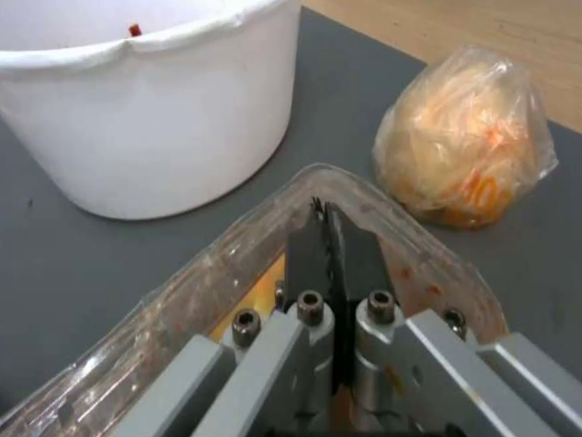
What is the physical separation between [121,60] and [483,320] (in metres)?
0.192

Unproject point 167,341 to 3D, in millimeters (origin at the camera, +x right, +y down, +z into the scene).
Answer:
(-63, 47, 163)

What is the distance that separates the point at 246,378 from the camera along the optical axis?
2.66 inches

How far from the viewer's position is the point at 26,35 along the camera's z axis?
9.53 inches

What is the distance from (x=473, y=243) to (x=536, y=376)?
131 mm

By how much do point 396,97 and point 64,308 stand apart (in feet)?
0.890

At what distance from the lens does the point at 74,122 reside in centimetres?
16.1

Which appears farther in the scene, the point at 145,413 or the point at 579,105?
the point at 579,105

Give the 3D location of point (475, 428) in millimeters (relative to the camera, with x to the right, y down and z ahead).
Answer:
(35, 30, 60)

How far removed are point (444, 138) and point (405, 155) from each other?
0.073 feet

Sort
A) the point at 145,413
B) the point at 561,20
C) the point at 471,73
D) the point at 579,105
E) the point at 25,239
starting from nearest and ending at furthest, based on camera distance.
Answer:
1. the point at 145,413
2. the point at 471,73
3. the point at 25,239
4. the point at 579,105
5. the point at 561,20

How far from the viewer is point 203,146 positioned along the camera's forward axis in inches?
7.51

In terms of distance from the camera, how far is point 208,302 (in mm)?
176

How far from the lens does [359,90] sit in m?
0.296

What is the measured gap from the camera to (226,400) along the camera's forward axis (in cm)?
6.3

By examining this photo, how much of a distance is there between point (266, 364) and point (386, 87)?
27.0 centimetres

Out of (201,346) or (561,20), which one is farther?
(561,20)

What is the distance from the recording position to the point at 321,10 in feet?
1.391

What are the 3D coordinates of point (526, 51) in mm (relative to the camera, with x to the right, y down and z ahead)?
(246, -131, 329)

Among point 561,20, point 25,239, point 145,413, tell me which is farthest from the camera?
point 561,20

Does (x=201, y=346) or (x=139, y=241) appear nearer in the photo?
(x=201, y=346)

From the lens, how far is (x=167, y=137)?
0.580 ft

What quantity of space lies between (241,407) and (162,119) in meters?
0.139
